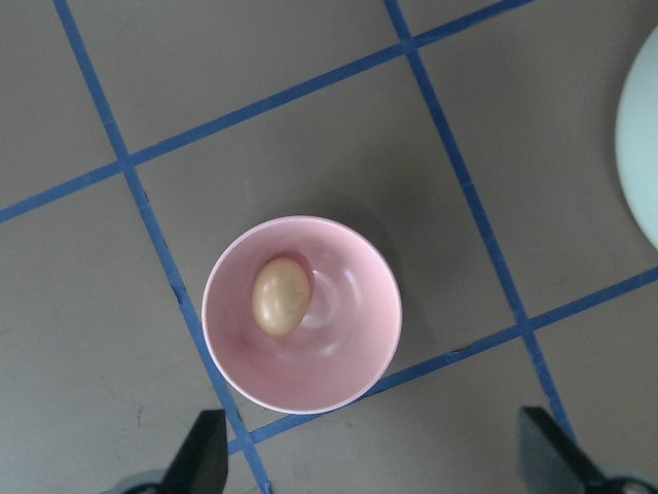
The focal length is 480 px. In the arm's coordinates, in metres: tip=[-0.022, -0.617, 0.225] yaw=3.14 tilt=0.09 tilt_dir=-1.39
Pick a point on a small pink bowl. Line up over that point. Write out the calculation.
Small pink bowl: pixel (350, 355)
Where the gripper would land: (353, 320)
Error right in the picture ≈ -0.003 m
Error up in the picture ≈ -0.024 m
Picture right, in the arm's axes = (cos(yaw), sin(yaw)) = (cos(3.14), sin(3.14)) = (-1.000, 0.002)
Picture up, in the arm's axes = (-sin(yaw), cos(yaw)) = (-0.002, -1.000)
Move = error right * picture right + error up * picture up = -0.003 * (-1.000, 0.002) + (-0.024) * (-0.002, -1.000) = (0.003, 0.024) m
New position = tip + move = (-0.022, -0.617) + (0.003, 0.024) = (-0.019, -0.593) m
Distance to move = sqrt(0.003^2 + 0.024^2) = 0.024 m
Already lined up (within 0.02 m)? 0.024 >= 0.02, so no
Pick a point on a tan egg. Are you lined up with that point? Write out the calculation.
Tan egg: pixel (282, 295)
Where the gripper would land: (353, 320)
Error right in the picture ≈ -0.052 m
Error up in the picture ≈ 0.021 m
Picture right, in the arm's axes = (cos(yaw), sin(yaw)) = (cos(3.14), sin(3.14)) = (-1.000, 0.002)
Picture up, in the arm's axes = (-sin(yaw), cos(yaw)) = (-0.002, -1.000)
Move = error right * picture right + error up * picture up = -0.052 * (-1.000, 0.002) + 0.021 * (-0.002, -1.000) = (0.052, -0.021) m
New position = tip + move = (-0.022, -0.617) + (0.052, -0.021) = (0.030, -0.638) m
Distance to move = sqrt(0.052^2 + (-0.021)^2) = 0.056 m
Lined up (within 0.02 m)? 0.056 >= 0.02, so no
